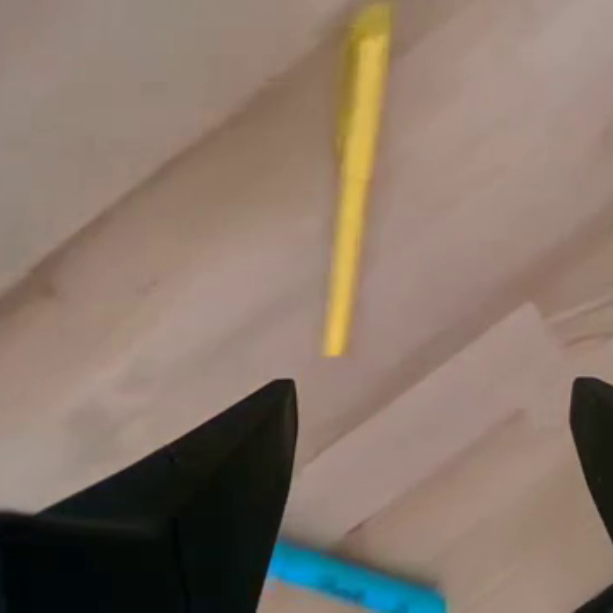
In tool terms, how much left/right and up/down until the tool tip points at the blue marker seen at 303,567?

Left by 5.3cm and down by 15.7cm

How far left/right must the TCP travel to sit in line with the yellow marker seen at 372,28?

Left by 1.7cm

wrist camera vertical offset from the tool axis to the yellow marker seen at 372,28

Up by 8.4cm

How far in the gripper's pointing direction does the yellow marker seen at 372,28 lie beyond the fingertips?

12.7cm

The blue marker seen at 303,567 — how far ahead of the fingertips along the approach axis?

11.5cm

